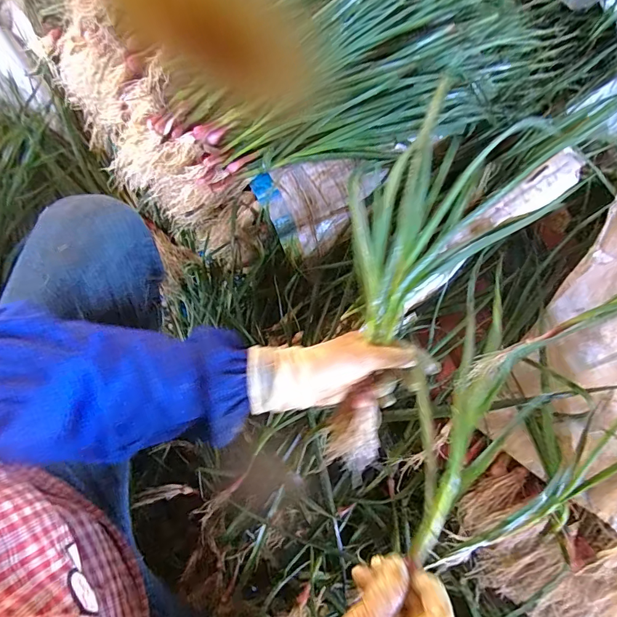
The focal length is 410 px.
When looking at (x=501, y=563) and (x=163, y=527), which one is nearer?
(x=501, y=563)

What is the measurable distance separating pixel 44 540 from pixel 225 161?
44.6cm

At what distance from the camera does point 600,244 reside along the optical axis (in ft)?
1.626

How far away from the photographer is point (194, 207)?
57.1cm

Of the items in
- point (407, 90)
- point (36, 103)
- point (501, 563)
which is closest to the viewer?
point (501, 563)

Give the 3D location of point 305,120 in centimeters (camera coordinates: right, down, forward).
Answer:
(-0.4, -23.8, 52.4)

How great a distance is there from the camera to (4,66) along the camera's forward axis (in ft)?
3.084

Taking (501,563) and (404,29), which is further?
(404,29)

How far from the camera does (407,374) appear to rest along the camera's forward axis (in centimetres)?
42.2

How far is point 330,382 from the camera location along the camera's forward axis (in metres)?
0.403

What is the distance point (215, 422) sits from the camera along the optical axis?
1.247ft

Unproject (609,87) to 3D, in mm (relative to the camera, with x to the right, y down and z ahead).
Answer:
(554, -407, 760)

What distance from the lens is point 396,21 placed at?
1.723 feet

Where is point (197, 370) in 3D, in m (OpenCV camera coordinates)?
(-0.100, 0.056, 0.371)

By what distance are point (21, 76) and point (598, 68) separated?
1197mm

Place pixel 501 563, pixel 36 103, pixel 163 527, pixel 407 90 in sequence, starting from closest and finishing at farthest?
pixel 501 563 → pixel 407 90 → pixel 163 527 → pixel 36 103

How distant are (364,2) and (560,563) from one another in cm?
67.1

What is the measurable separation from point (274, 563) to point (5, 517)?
377 mm

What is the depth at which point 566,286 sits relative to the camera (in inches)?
19.75

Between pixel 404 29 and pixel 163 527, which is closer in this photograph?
pixel 404 29

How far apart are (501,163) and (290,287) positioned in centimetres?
33.4

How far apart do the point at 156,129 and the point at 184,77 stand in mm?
78

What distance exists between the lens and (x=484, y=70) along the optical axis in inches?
22.34
